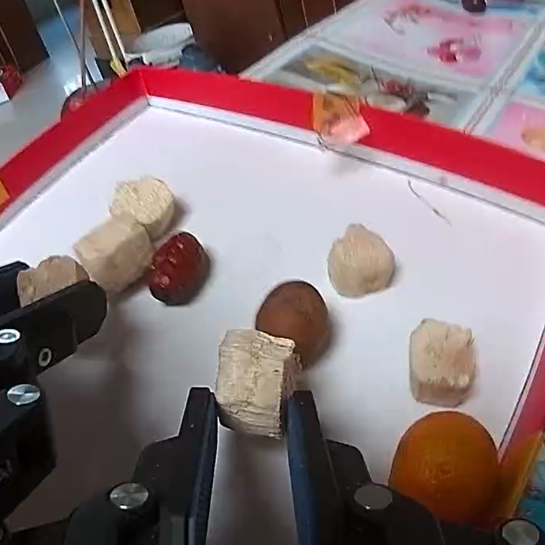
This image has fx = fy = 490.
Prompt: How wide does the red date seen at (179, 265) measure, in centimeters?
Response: 2.1cm

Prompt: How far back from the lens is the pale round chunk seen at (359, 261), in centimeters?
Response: 16.5cm

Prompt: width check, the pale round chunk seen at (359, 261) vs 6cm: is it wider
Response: No

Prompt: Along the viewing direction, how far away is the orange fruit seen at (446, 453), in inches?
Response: 4.1in

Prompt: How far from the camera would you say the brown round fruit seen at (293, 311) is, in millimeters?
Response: 146mm

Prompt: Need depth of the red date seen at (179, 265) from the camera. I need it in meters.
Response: 0.175m

